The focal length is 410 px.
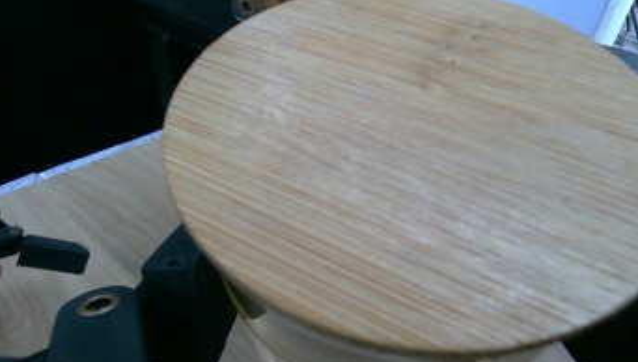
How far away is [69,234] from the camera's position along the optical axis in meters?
0.401

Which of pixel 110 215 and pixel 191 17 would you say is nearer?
pixel 191 17

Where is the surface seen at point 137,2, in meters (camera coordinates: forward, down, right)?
(0.280, -0.118, -0.120)

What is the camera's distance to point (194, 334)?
6.9cm

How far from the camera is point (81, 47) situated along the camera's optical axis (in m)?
1.113

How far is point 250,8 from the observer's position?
9.56 inches

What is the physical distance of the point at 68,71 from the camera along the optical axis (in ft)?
3.666

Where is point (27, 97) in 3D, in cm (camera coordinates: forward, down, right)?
(107.9, -20.9, -73.6)

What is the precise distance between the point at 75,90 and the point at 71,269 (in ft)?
3.367

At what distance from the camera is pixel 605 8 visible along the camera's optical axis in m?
1.380

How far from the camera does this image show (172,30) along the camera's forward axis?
0.264 meters

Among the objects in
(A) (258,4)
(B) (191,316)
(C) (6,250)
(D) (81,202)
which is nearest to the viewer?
(B) (191,316)

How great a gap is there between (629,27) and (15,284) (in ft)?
13.440

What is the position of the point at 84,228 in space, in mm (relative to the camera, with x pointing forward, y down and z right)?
(408, 47, -227)

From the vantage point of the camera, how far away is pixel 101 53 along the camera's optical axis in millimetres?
1156

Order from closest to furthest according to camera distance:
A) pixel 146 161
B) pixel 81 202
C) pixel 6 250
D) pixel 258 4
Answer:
pixel 258 4, pixel 6 250, pixel 81 202, pixel 146 161

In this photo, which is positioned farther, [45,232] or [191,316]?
[45,232]

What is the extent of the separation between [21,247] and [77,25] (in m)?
1.008

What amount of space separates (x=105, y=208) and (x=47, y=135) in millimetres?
897

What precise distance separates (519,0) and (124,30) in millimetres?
1395

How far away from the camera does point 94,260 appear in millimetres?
376

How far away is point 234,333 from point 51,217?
0.237m

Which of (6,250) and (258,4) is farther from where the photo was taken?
(6,250)
